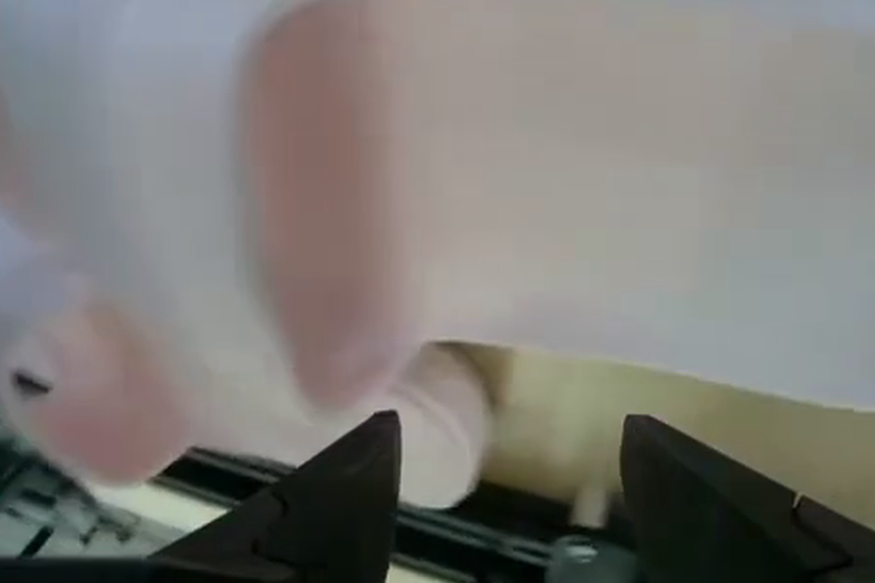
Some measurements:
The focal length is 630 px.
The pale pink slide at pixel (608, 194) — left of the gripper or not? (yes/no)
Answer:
No.
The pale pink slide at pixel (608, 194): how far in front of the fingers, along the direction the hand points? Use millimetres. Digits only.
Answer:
53
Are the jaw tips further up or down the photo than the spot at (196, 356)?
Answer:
Down.
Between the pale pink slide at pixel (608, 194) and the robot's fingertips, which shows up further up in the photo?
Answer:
The pale pink slide at pixel (608, 194).
